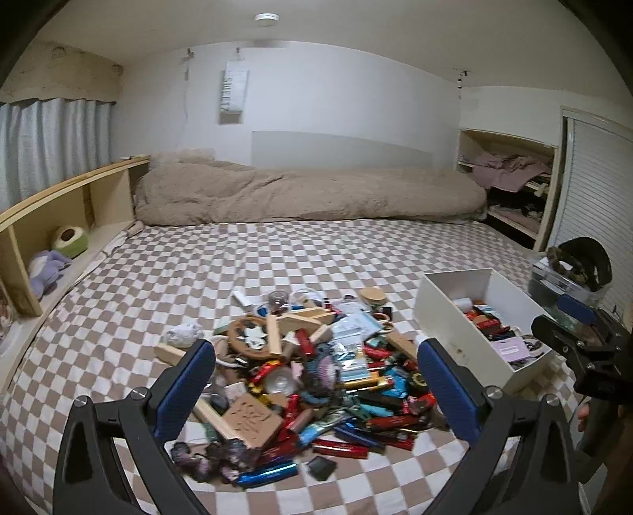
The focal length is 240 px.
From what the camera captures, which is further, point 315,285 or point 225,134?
point 225,134

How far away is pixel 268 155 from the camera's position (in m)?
1.200

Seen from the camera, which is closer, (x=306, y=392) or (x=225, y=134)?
(x=306, y=392)

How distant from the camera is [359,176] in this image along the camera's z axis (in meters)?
1.143

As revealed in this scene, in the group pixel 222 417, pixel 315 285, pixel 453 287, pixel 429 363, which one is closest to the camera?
pixel 429 363

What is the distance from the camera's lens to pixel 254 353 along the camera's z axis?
1.206 ft

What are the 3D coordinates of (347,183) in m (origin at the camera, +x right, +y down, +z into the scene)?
(0.162, -0.424, 1.112)

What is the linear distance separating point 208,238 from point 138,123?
3.033ft

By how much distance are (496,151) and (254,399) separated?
6.449 feet

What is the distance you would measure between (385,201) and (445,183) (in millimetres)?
514

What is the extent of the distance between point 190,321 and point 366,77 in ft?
4.869

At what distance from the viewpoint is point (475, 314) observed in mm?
527

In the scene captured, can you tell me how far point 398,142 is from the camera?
1299 millimetres

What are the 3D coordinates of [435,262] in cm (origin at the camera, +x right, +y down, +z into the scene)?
(44.5, -3.5, 80.9)

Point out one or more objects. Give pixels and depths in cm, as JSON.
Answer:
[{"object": "white container", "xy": [447, 312], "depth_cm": 41.7}, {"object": "checkered bedspread", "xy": [237, 261], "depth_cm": 72.6}, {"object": "pink card", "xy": [510, 350], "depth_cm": 35.3}]

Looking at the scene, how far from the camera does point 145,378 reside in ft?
1.061

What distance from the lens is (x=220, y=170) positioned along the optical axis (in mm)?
1006

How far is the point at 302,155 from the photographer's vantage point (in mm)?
1234
